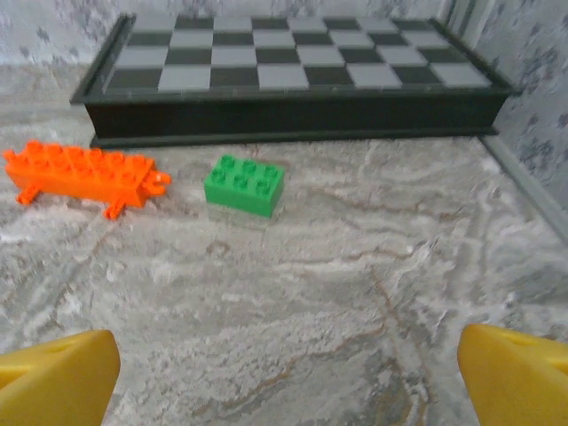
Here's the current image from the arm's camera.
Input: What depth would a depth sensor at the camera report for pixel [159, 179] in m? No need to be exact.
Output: ~0.24 metres
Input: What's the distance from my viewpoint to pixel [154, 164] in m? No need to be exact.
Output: ~0.25 metres
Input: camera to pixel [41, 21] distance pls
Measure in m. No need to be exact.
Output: ~0.38 metres
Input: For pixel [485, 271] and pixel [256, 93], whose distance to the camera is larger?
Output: pixel [256, 93]
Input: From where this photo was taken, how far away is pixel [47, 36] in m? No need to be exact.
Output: ~0.39 metres
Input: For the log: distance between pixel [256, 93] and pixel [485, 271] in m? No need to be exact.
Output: ~0.20 metres
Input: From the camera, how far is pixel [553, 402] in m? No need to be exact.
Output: ~0.06 metres
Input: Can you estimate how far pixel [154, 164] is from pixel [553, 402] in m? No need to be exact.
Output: ~0.24 metres
